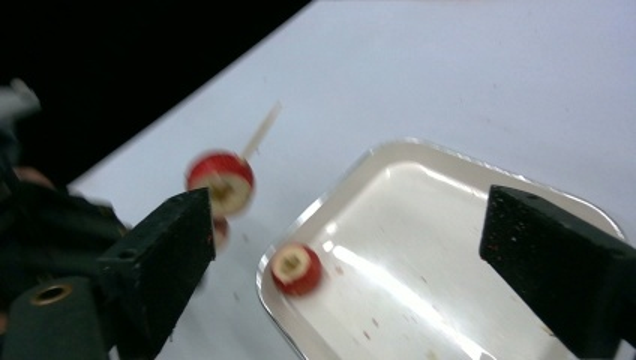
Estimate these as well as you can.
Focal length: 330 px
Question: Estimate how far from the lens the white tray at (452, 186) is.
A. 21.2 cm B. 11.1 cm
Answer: A

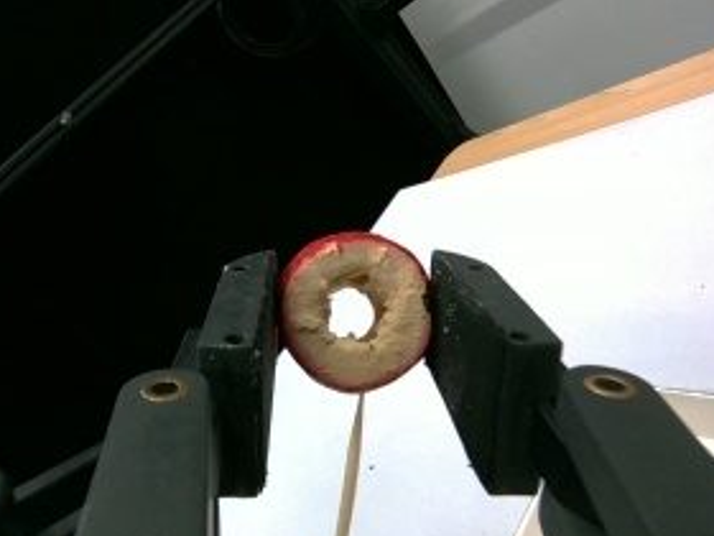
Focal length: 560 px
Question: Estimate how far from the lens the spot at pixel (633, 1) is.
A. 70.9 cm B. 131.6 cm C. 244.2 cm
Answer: B

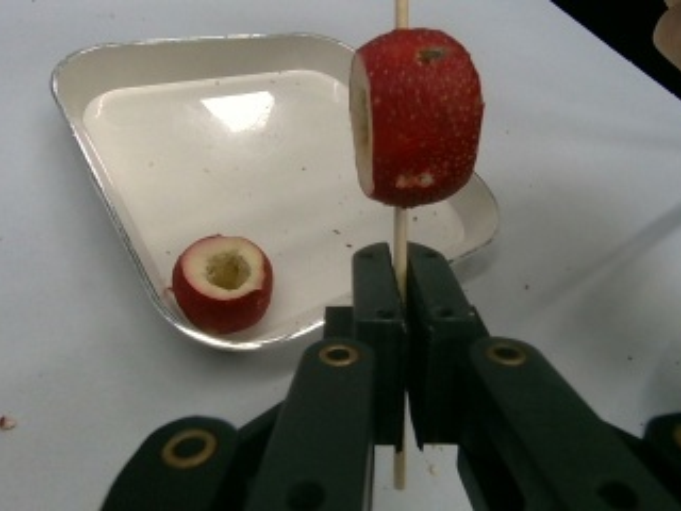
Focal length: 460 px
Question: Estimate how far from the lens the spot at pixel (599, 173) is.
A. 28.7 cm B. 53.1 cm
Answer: A

